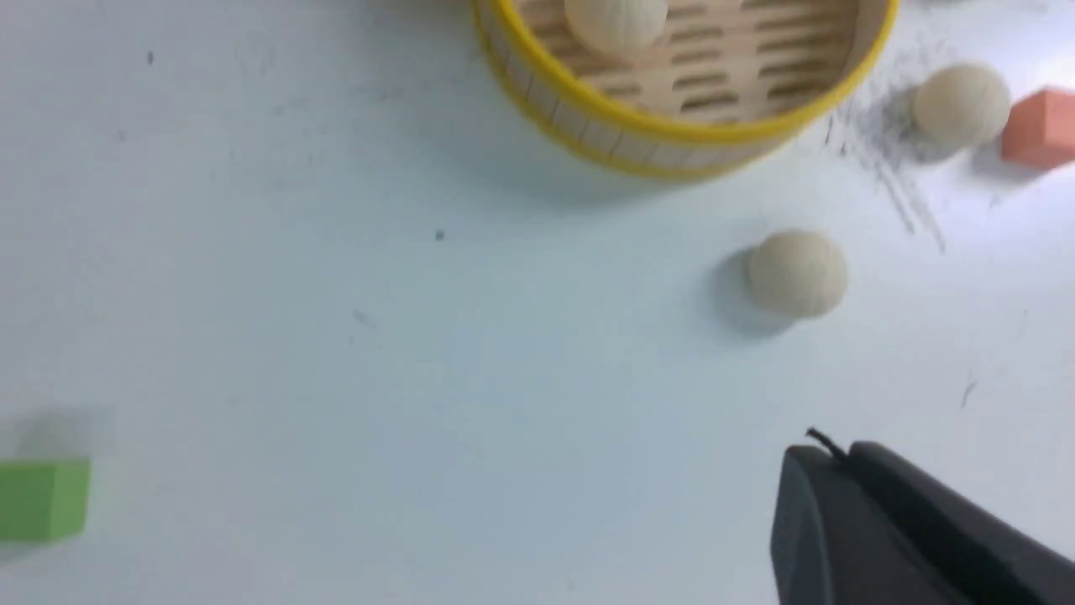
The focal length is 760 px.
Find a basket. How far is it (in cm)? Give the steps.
Location: (628, 116)
Opposite edges: (505, 89), (853, 89)
Apparent size = 853 - 505 = 348 px
Real size ≈ 18.0 cm
Depth = focal length * real size / apparent size = 760 * 18.0 / 348 = 39.3 cm
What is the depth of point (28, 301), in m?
0.38
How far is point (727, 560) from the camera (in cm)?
40.5
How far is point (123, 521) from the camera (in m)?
0.37
